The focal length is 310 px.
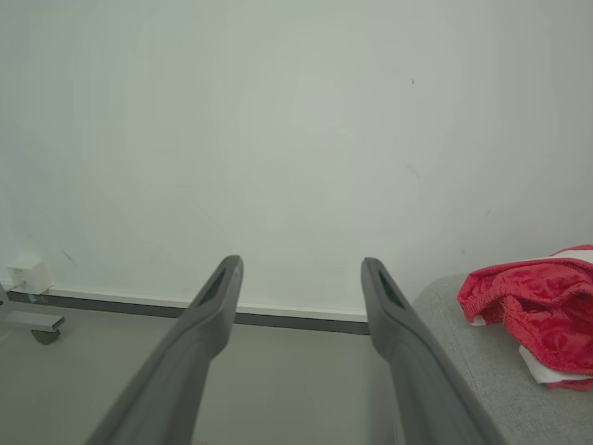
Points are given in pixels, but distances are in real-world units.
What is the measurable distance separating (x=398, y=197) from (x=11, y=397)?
959 millimetres

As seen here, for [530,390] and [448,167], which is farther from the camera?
[448,167]

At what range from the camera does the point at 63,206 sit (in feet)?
2.572

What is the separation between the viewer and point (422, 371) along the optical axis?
0.062 metres

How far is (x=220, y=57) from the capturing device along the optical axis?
0.591 m

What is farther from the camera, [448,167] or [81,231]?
[81,231]

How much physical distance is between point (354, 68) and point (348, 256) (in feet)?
1.251

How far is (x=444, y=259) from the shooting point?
0.656 metres

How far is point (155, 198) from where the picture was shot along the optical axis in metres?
0.727

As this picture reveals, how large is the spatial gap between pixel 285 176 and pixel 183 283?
0.417 meters

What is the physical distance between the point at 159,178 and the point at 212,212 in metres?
0.141

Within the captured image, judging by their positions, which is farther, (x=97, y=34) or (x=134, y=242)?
(x=134, y=242)

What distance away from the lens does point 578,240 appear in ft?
1.911

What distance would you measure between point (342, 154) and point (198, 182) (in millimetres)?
326

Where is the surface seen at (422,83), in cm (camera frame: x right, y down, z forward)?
(22.5, -24.8, 54.4)

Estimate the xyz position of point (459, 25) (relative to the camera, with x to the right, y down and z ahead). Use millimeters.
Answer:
(270, -327, 503)

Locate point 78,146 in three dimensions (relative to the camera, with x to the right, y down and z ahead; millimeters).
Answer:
(-506, -177, 712)

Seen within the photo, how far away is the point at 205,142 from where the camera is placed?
0.657 m

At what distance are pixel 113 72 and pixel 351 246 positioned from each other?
2.034ft

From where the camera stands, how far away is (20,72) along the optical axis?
67.2 cm

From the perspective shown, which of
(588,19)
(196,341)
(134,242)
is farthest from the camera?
(134,242)

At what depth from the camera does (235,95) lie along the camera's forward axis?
2.009 feet

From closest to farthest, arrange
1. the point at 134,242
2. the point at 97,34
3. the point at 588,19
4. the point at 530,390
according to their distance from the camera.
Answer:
the point at 530,390 < the point at 588,19 < the point at 97,34 < the point at 134,242
